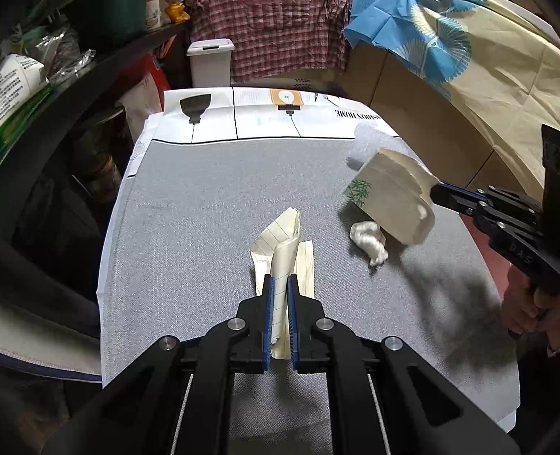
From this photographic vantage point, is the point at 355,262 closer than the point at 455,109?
Yes

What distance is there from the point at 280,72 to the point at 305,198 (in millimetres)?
1077

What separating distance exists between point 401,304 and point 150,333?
0.233m

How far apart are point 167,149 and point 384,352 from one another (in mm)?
318

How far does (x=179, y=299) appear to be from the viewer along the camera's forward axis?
0.171 meters

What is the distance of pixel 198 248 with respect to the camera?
201mm

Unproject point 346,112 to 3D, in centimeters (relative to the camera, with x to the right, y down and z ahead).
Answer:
(12.8, -22.4, 38.0)

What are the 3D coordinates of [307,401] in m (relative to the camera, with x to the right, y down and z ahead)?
(0.021, 0.139, 0.137)

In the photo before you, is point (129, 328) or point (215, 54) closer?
point (129, 328)

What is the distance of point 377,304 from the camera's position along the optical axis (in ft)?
0.627

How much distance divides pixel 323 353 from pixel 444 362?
204 millimetres

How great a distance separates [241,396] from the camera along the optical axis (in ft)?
0.442

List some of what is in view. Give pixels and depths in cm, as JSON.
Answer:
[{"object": "grey mat", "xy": [193, 213], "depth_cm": 22.2}, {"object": "white lidded bin", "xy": [209, 62], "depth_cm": 68.9}, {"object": "crumpled white tissue", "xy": [370, 241], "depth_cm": 20.2}]

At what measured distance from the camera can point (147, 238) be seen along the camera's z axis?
0.192 m

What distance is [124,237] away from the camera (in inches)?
7.16

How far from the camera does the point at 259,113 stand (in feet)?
1.126

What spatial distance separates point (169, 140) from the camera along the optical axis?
0.923ft

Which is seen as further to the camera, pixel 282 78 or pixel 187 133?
pixel 282 78
